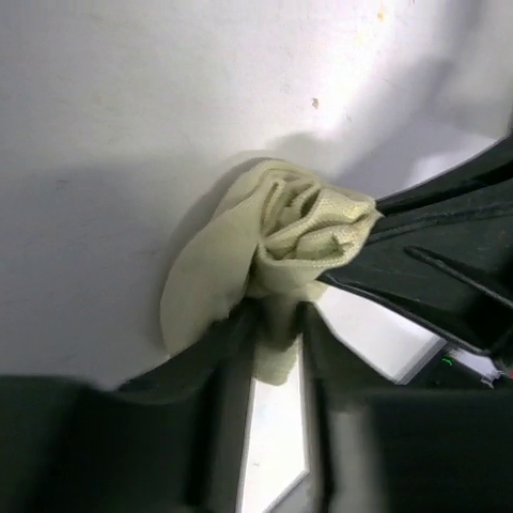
Measured from the fingertips, the small roll at <276, 236> is 1.3 in away.
